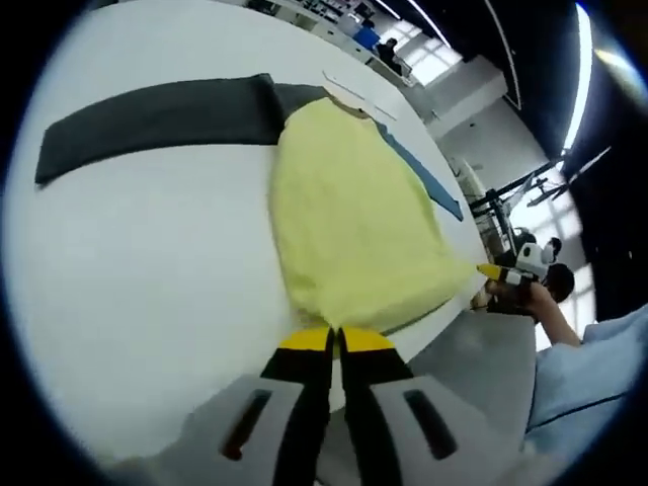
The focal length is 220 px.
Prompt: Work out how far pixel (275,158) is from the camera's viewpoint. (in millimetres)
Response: Approximately 204 mm.

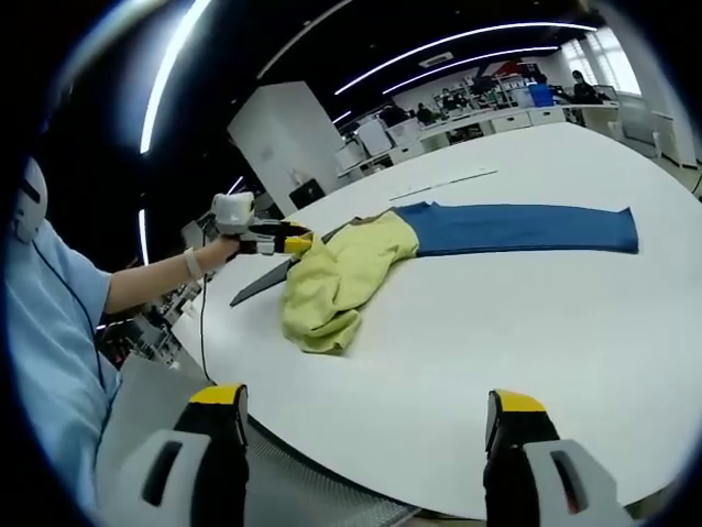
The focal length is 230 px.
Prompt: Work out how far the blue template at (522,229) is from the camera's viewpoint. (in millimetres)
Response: Approximately 225 mm.

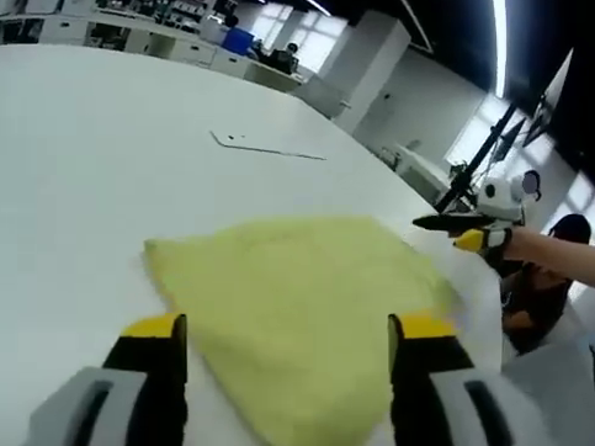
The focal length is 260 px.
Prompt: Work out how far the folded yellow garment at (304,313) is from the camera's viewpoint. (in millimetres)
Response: Approximately 203 mm.

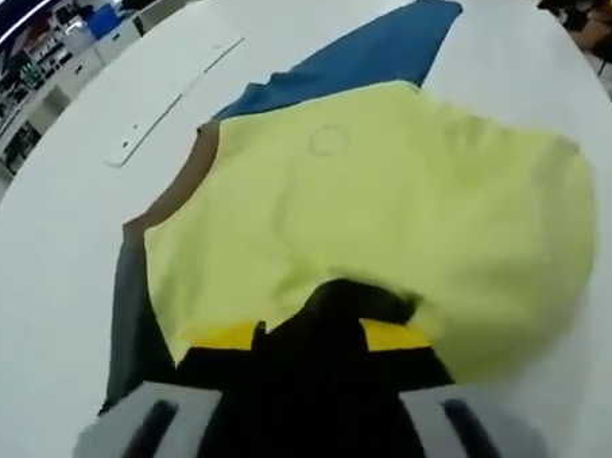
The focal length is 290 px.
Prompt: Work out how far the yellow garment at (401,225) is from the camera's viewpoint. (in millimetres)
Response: Approximately 156 mm.

